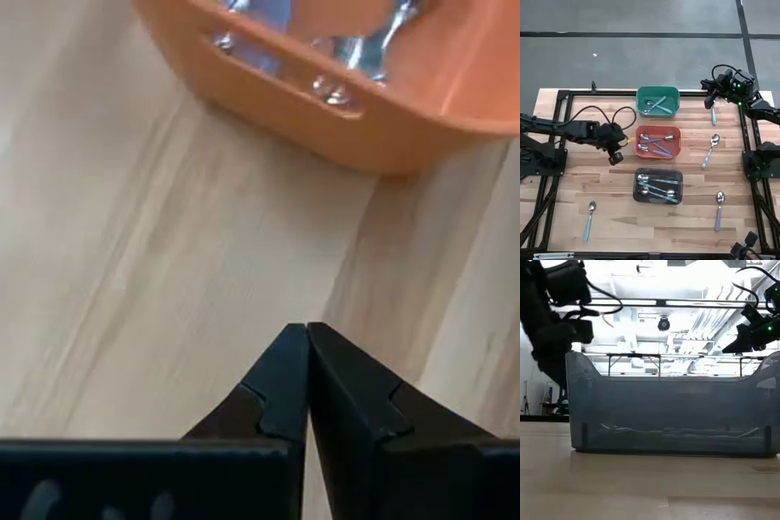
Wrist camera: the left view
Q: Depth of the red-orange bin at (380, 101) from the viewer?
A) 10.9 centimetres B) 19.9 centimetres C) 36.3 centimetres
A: A) 10.9 centimetres
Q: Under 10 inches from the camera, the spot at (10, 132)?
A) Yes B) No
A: A) Yes
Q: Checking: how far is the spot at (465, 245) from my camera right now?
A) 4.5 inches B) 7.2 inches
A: B) 7.2 inches
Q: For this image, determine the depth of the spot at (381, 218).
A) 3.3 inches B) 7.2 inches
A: B) 7.2 inches
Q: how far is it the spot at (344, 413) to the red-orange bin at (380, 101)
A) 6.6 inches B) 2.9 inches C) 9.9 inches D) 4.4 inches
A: B) 2.9 inches
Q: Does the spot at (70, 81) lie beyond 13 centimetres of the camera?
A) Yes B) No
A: A) Yes
